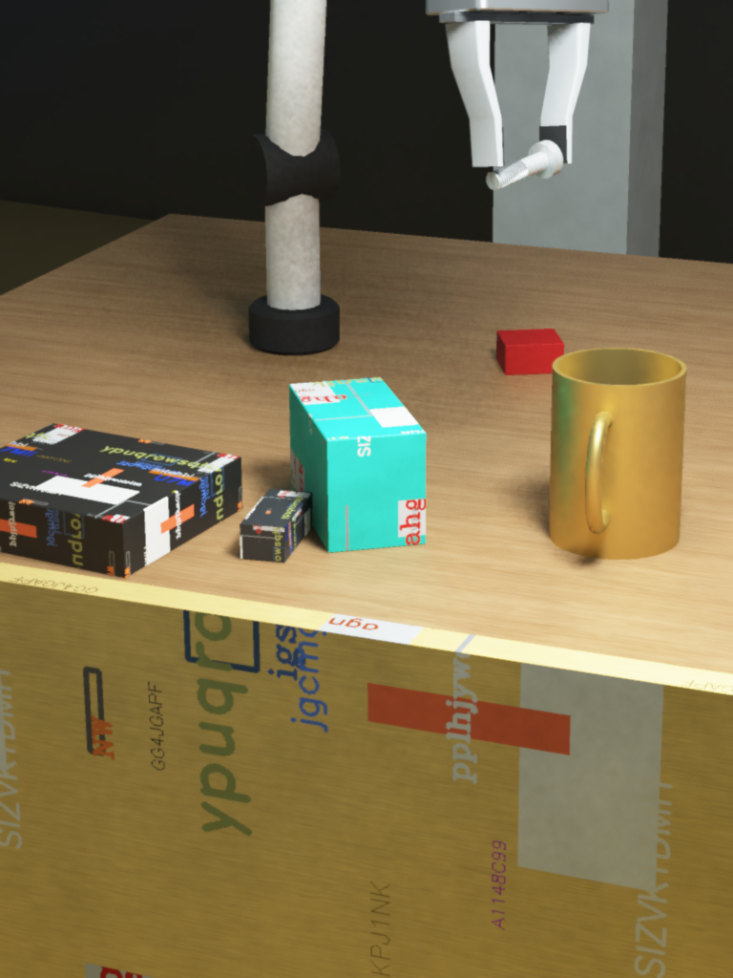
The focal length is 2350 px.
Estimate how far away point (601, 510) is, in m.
1.42
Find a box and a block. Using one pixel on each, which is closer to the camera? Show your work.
Box: pixel (276, 525), depth: about 145.1 cm
Block: pixel (528, 350), depth: about 182.0 cm
Comparison: 145.1 < 182.0
Closer to the camera: box
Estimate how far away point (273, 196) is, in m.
1.84
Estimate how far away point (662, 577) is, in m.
1.43
